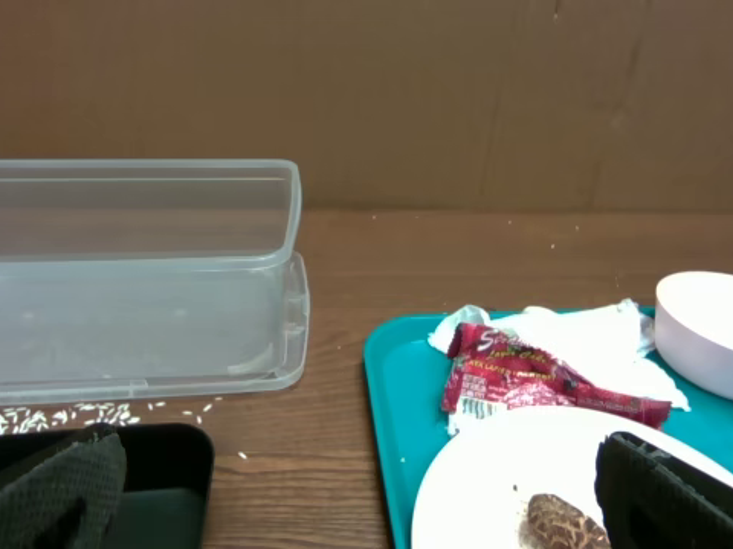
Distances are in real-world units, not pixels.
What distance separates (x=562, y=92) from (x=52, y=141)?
0.579 m

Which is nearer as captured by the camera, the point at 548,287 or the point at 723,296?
the point at 723,296

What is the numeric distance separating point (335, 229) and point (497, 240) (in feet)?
0.600

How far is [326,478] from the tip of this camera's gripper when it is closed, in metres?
0.206

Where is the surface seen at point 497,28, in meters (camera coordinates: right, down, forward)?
(0.136, -0.257, 0.515)

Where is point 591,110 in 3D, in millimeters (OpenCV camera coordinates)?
(259, -189, 569)

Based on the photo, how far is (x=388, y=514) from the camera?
0.871 feet

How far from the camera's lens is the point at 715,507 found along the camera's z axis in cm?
6.6

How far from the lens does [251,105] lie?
21.44 inches

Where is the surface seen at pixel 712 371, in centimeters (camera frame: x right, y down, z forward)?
(23.2, 6.5, 33.1)

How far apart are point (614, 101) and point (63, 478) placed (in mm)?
634

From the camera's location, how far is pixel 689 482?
0.072 meters

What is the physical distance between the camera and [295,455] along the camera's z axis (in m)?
0.295

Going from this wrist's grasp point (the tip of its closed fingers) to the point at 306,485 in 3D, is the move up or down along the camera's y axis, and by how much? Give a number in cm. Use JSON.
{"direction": "down", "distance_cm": 8.5}

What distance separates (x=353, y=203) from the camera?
0.614 metres

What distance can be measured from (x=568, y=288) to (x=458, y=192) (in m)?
0.198

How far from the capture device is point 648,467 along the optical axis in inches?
3.15

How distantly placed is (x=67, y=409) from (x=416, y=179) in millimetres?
430

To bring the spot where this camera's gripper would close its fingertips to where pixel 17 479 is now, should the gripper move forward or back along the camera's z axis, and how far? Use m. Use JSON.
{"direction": "back", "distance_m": 0.027}

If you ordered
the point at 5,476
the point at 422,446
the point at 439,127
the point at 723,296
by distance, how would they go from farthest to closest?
1. the point at 439,127
2. the point at 723,296
3. the point at 422,446
4. the point at 5,476

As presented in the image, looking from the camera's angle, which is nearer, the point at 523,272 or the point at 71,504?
the point at 71,504

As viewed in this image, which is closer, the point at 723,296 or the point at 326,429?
the point at 326,429

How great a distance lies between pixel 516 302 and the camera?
44.9cm

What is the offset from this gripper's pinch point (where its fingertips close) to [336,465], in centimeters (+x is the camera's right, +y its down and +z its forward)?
(-1.6, 7.9, 19.6)

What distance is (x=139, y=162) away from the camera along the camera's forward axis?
42.8 centimetres

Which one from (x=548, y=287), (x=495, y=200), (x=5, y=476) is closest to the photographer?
(x=5, y=476)

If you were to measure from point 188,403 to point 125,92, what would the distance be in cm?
37.5
